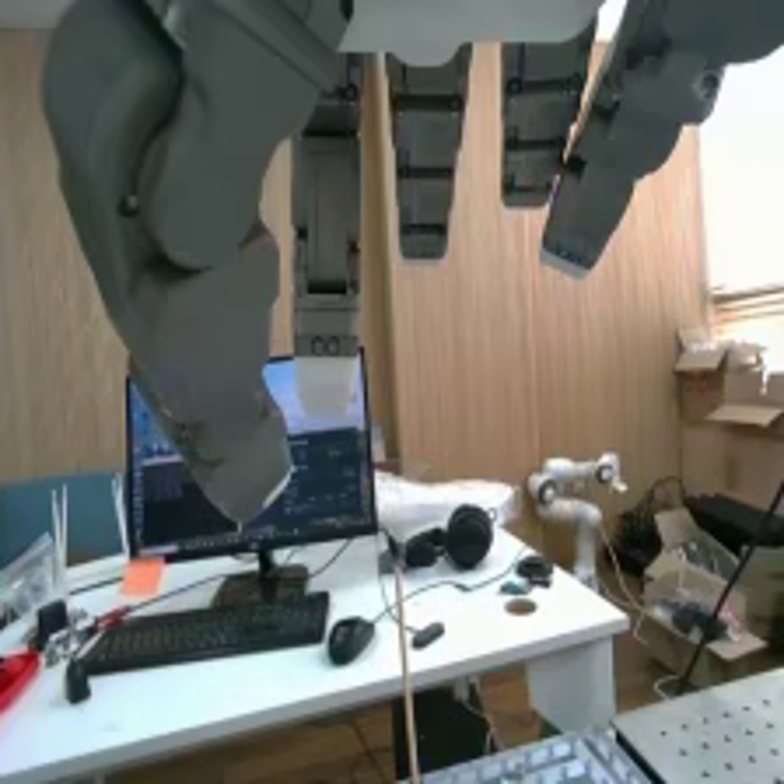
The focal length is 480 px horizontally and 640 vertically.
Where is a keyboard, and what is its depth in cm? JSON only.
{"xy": [215, 631], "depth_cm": 89.8}
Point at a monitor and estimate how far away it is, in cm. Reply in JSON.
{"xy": [327, 495], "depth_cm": 108.0}
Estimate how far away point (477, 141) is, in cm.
273.6
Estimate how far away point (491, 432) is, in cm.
277.0
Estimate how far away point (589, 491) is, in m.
2.927
